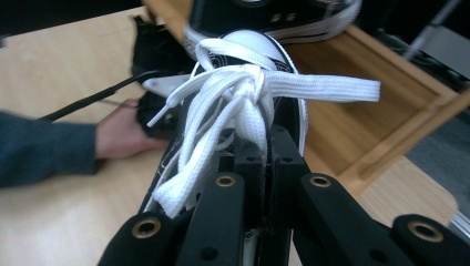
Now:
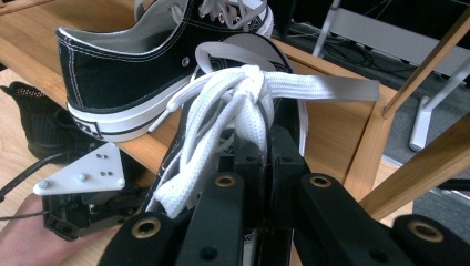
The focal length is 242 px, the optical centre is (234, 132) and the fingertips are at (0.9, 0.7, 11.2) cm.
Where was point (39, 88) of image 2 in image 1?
[161, 18]
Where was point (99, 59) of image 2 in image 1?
out of view
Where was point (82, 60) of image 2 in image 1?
out of view
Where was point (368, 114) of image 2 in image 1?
[420, 106]
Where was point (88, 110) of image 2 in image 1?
[201, 31]
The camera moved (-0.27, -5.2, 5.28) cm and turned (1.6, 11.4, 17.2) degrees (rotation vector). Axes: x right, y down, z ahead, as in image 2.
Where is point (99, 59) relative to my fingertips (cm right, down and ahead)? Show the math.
Same point in image 1: out of view, so can't triangulate
Depth: about 14.4 cm
Right of the camera = (x - centre x) * depth / focal length = (99 - 234) * 14.4 / 242 = -8.0 cm
Down from the camera = (y - centre y) * depth / focal length = (59 - 132) * 14.4 / 242 = -4.3 cm
From the fingertips = (right, down, depth) - fingertips = (-8.0, -4.3, 14.4) - (0.9, 0.7, 11.2) = (-8.9, -5.0, 3.2) cm
If I closed now, would that point be between the fingertips? no
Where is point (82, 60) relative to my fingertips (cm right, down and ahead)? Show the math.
Same point in image 1: out of view, so can't triangulate
Depth: about 14.1 cm
Right of the camera: about -9.0 cm
Down from the camera: about -4.3 cm
From the fingertips = (right, down, depth) - fingertips = (-9.0, -4.3, 14.1) - (0.9, 0.7, 11.2) = (-9.9, -5.0, 2.9) cm
If I closed now, would that point be between the fingertips? no
